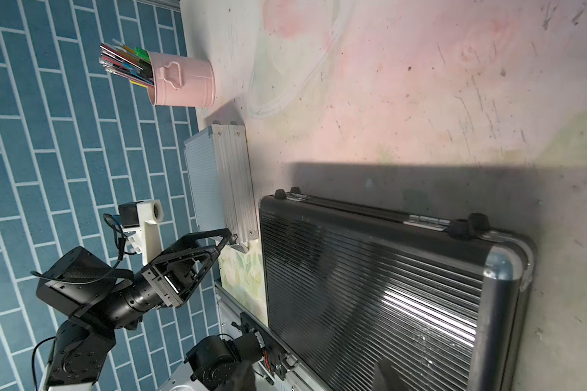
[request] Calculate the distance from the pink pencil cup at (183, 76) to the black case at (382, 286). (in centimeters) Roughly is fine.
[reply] 52 centimeters
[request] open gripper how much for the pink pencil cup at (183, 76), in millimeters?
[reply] 111 millimeters
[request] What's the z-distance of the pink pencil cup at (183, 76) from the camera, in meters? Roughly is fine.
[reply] 0.51 meters
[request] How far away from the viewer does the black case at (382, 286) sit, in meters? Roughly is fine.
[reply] 0.22 meters
